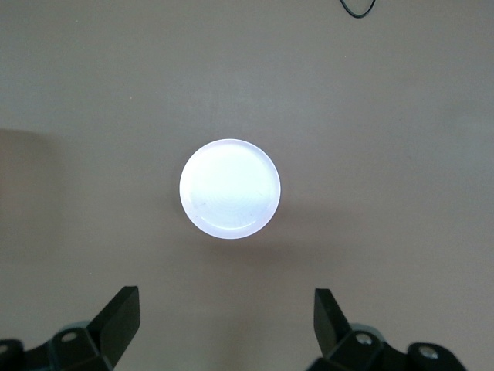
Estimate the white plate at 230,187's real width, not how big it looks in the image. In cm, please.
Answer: About 18.6cm.
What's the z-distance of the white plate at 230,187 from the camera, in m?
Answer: It's about 0.564m away.
